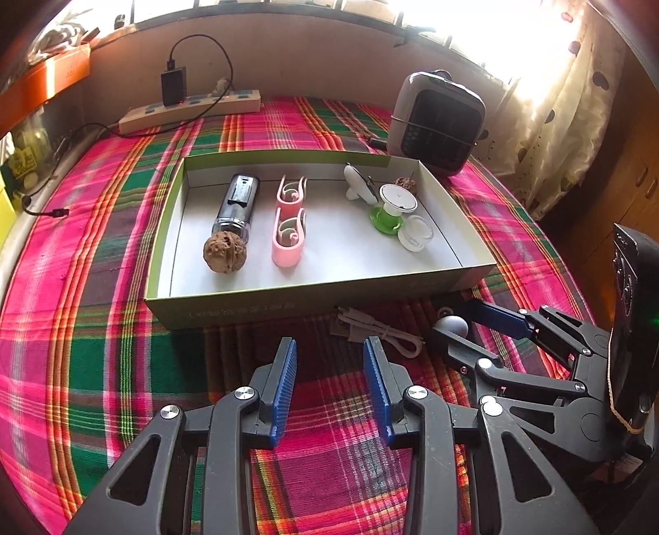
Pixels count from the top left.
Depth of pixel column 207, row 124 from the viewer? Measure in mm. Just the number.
297

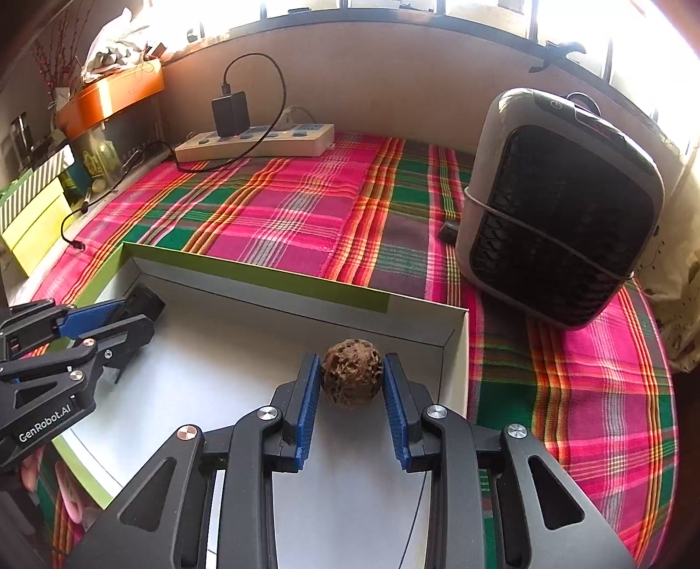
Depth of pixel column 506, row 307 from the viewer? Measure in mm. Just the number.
158

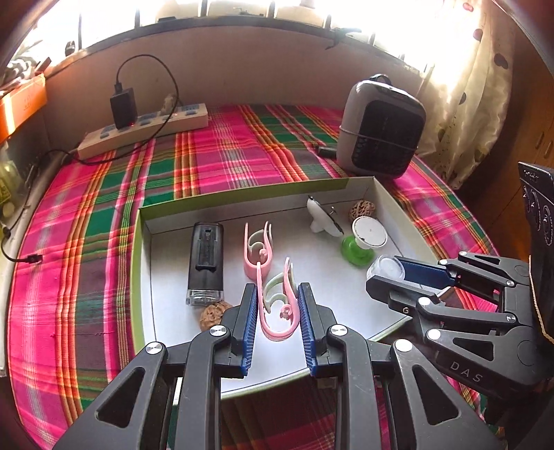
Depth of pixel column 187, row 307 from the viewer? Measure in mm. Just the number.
141

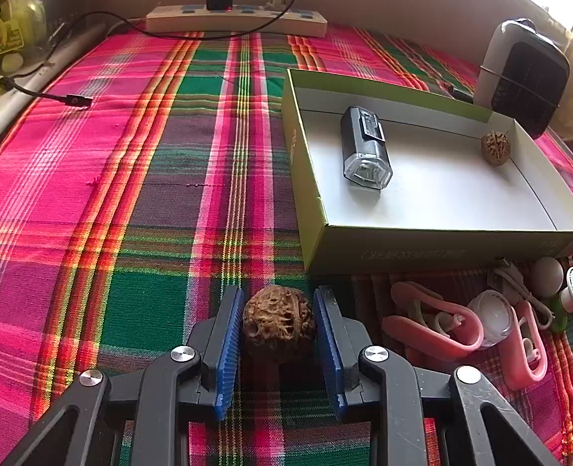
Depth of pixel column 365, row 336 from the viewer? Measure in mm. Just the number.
89

